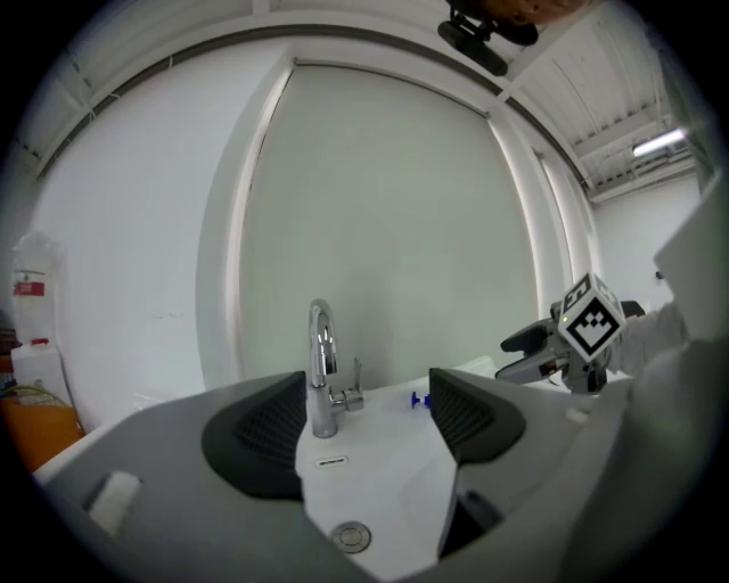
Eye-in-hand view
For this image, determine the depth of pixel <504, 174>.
Around 0.818m

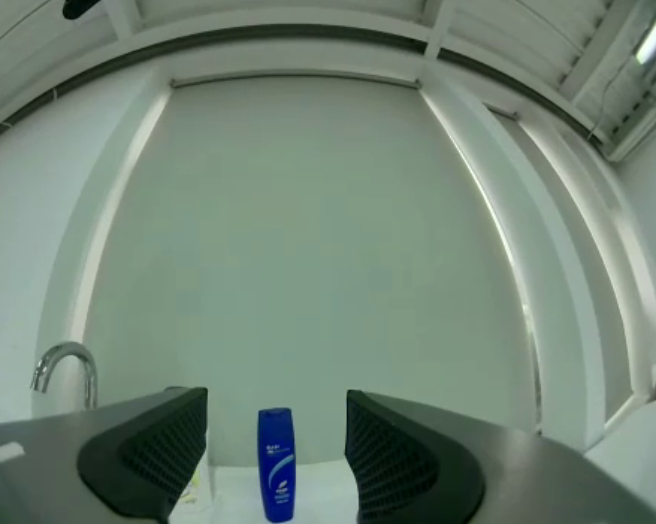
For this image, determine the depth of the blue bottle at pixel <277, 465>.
Around 0.236m

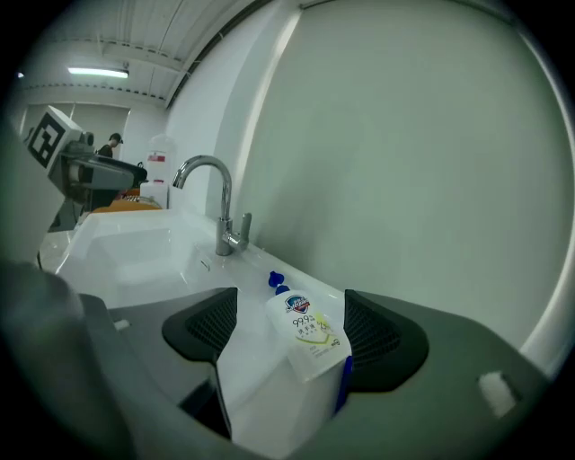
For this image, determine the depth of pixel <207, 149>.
Around 0.506m

